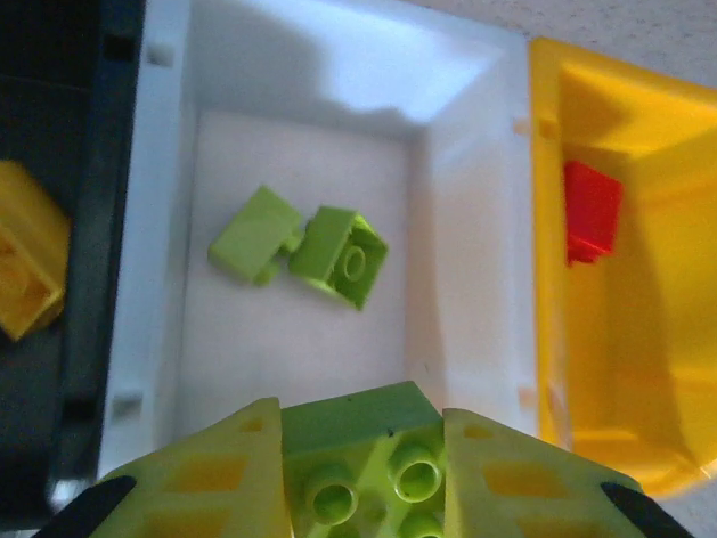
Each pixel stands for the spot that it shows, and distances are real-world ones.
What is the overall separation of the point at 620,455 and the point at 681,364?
5.5 centimetres

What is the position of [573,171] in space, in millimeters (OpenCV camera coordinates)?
(102, -46, 209)

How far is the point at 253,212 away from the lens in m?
0.162

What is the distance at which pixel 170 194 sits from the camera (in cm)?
11.2

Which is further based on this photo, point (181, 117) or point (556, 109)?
point (556, 109)

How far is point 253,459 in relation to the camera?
6.8 cm

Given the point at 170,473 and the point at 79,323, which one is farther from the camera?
the point at 79,323

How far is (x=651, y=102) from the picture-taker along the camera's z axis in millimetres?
174

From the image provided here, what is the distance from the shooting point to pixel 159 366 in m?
0.107

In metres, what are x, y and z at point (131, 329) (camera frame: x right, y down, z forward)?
(-0.054, 0.014, 0.105)

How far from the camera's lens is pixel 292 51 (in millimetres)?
154

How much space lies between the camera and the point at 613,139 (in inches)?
8.18

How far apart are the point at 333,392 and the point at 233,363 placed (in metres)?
0.045

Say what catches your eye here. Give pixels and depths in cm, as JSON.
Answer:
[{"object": "white bin", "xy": [469, 271], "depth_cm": 16.2}, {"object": "lime green brick", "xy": [358, 434], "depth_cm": 8.1}, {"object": "red brick", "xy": [591, 212], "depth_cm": 20.9}, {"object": "black bin", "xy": [104, 225], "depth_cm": 10.6}, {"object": "yellow brick", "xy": [24, 265], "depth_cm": 14.1}, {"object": "yellow bin", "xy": [668, 340], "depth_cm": 21.9}]

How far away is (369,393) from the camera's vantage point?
0.095 meters

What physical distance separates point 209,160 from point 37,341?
0.314 feet

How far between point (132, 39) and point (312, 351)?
0.430 ft

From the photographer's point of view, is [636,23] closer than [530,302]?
No
